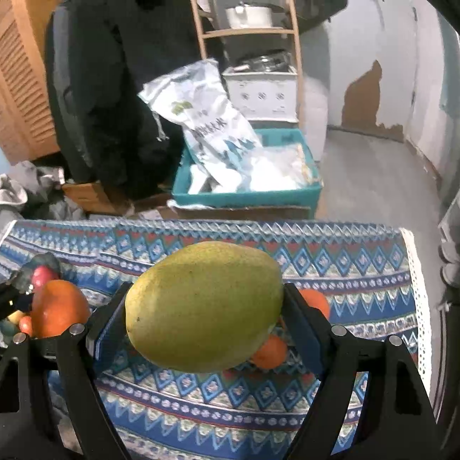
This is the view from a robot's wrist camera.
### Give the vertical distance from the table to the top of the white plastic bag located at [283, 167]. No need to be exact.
approximately 0.03 meters

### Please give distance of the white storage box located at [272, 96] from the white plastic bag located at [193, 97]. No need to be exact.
approximately 0.25 meters

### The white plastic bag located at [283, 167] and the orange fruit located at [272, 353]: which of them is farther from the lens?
the white plastic bag

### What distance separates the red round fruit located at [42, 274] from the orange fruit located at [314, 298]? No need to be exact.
approximately 0.49 meters

